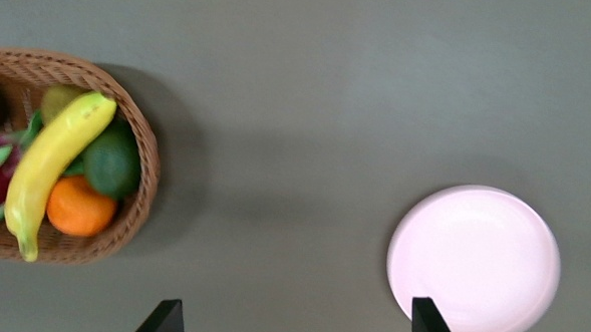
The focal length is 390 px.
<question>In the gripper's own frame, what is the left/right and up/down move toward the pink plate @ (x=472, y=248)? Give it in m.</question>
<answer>right: 0.197; down: 0.080</answer>
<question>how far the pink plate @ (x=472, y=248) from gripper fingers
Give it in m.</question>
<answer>0.372</answer>
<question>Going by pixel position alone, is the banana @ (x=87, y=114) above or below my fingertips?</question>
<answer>above</answer>
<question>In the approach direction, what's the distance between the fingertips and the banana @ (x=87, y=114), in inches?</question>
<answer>10.0</answer>
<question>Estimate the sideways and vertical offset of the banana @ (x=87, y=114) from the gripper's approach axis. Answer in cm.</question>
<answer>left: 23.4; up: 8.3</answer>
